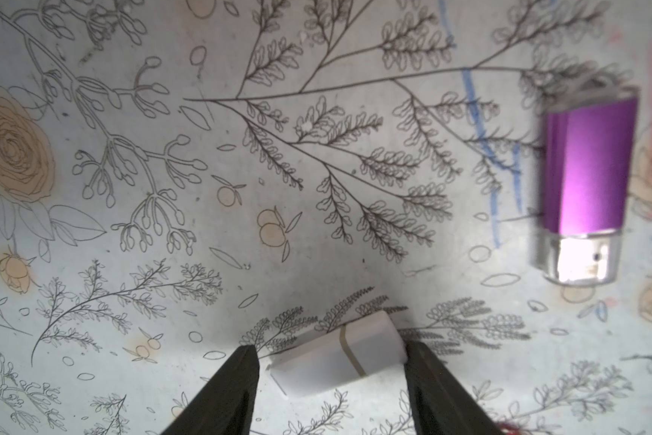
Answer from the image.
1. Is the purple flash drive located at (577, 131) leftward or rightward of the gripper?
Right
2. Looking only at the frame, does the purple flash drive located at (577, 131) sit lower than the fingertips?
No
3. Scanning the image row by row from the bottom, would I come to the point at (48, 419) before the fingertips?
Yes
